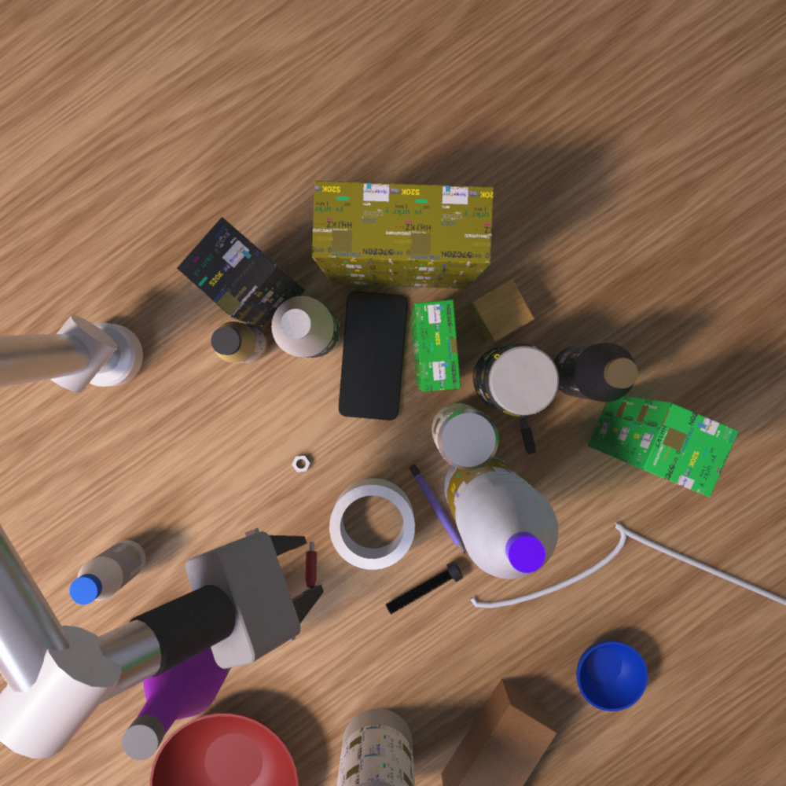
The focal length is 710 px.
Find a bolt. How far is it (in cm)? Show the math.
Position in the image: (425, 587)
Edges: (387, 609), (459, 568)
Apparent size = √((459 − 387)² + (609 − 568)²) = 83 px
Physical size ≈ 10.2 cm
Distance from the camera = focal length × physical size ÷ apparent size = 710 × 10.2 ÷ 83 = 87.3 cm
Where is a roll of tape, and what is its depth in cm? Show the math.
Position in the image: (362, 552)
Edges: (372, 479), (372, 569)
Apparent size = 569 − 479 = 90 px
Physical size ≈ 10.7 cm
Distance from the camera = focal length × physical size ÷ apparent size = 710 × 10.7 ÷ 90 = 84.4 cm
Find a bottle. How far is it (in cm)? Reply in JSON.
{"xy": [239, 343], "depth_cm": 74.8}
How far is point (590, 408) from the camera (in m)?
0.877
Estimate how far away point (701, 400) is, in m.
0.877
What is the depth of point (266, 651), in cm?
60.9
